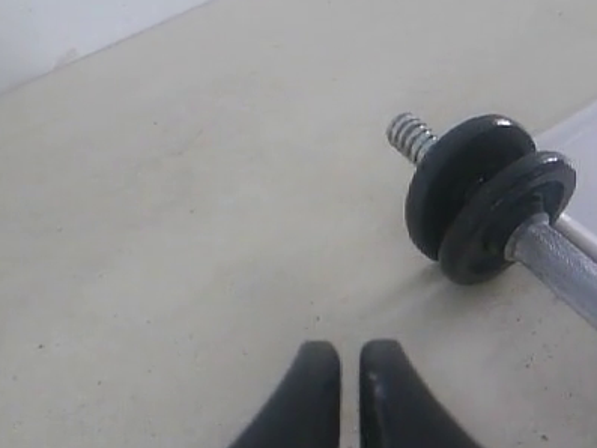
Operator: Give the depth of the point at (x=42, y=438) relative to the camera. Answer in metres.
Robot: Around 0.389 m
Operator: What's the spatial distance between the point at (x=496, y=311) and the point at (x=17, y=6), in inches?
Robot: Around 16.7 in
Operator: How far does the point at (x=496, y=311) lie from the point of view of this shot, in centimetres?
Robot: Around 41.0 cm
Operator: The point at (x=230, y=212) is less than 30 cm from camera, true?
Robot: No
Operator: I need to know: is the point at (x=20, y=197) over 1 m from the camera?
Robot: No
